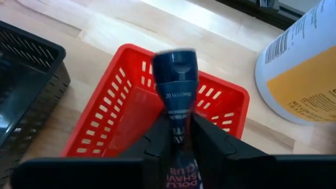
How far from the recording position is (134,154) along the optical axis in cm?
5.9

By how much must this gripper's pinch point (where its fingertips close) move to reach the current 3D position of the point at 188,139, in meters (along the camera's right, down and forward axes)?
(0.001, 0.007, -0.016)

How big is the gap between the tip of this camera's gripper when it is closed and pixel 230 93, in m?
0.055

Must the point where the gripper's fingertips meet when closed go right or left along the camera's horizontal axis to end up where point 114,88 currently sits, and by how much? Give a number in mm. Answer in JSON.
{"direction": "left", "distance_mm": 54}

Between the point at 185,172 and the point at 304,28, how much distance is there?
0.150 m

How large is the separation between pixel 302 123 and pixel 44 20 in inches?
12.54

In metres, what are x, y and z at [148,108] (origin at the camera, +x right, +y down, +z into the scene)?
(-0.020, 0.016, 0.177)

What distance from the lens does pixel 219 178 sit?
6.3 cm

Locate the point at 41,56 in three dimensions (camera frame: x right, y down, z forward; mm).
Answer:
(-118, -34, 159)

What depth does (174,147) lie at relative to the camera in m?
0.090

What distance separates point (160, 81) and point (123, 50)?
0.060m

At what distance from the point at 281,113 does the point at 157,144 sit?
0.566ft

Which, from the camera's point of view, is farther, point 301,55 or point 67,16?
point 67,16

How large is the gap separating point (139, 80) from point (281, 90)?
0.140 meters

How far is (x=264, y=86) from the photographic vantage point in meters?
0.183

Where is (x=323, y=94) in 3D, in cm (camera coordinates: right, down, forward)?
(12.6, 0.1, 13.6)

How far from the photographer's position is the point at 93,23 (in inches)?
8.18

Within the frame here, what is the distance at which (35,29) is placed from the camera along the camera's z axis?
19.9cm

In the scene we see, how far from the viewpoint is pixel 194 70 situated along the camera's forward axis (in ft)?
0.306

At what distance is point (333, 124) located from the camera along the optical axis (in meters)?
0.192

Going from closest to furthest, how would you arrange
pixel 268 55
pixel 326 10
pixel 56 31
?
pixel 326 10
pixel 268 55
pixel 56 31

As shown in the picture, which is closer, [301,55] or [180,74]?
[180,74]

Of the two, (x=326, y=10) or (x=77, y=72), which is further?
(x=77, y=72)

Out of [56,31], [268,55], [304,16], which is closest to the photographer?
[304,16]

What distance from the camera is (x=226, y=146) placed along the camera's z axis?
0.210ft

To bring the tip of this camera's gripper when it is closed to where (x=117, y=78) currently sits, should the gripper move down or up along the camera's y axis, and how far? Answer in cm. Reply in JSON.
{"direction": "up", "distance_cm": 3.2}

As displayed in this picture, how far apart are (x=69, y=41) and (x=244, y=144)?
212mm
